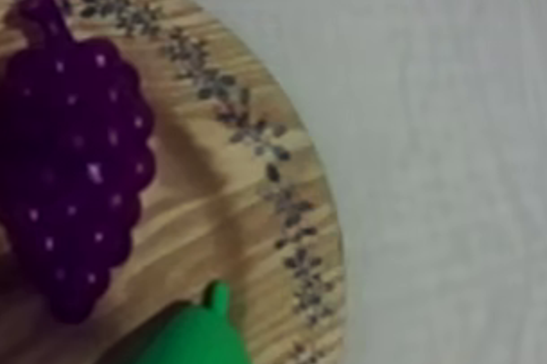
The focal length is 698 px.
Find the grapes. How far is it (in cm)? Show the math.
Position in the image: (67, 163)
Edges: (29, 280), (100, 37)
Size in the image = sqrt((100 - 29)**2 + (280 - 37)**2) = 253 px
True size ~ 10.6 cm
Distance = focal length * true size / size in the image = 698 * 10.6 / 253 = 29.2 cm
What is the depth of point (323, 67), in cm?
35.3
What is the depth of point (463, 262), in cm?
37.0
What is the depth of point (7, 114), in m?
0.27
